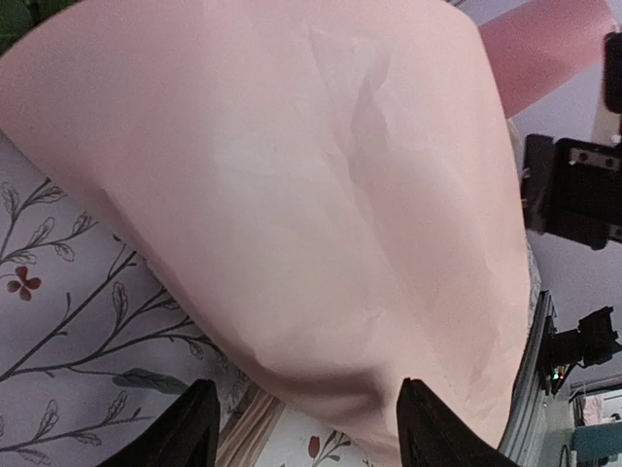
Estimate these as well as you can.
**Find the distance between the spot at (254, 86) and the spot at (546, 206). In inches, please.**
8.1 in.

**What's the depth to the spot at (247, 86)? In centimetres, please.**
7.6 cm.

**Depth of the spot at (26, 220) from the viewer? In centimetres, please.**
9.2 cm.

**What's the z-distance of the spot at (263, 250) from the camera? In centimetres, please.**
8.6 cm.

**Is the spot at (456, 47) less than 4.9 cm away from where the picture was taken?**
Nope.

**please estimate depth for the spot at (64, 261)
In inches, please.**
3.9 in.

